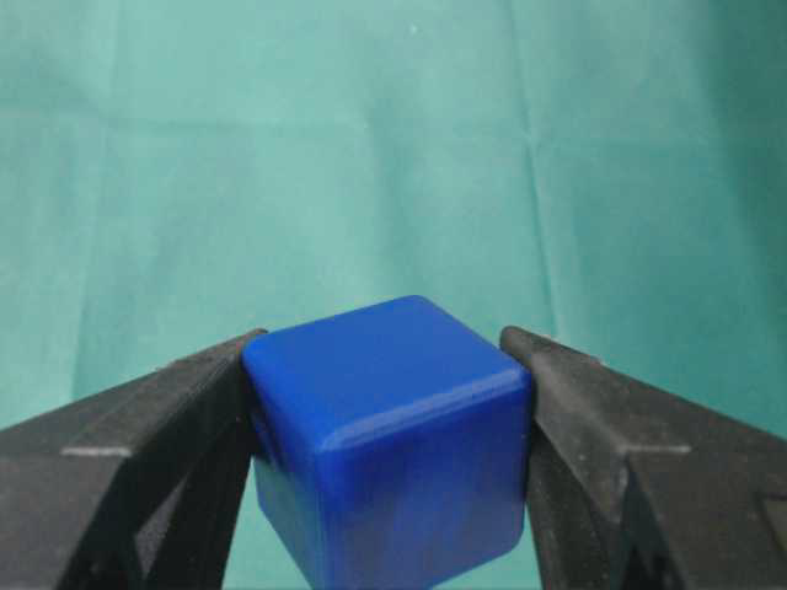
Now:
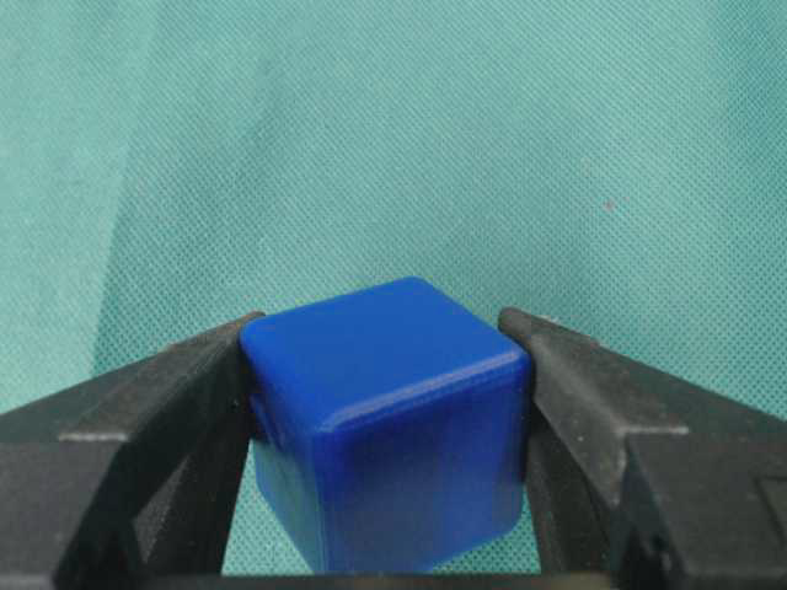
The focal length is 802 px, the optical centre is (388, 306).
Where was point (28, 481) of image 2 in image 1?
on the gripper
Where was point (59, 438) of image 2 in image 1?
on the gripper
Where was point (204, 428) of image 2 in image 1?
on the gripper
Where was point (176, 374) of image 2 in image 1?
on the gripper
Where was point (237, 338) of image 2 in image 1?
on the gripper
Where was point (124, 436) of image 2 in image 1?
on the gripper
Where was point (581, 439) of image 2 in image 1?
on the gripper
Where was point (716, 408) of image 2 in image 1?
on the gripper
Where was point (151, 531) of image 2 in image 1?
on the gripper
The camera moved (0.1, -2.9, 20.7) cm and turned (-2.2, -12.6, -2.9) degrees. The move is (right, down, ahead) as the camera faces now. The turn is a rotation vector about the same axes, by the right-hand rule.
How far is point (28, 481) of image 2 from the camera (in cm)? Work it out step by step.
Match in image 1: it moves with the camera, so can't triangulate
Depth by eye: about 8.1 cm
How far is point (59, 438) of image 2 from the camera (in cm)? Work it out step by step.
Match in image 1: it moves with the camera, so can't triangulate
Depth by eye: about 8.9 cm
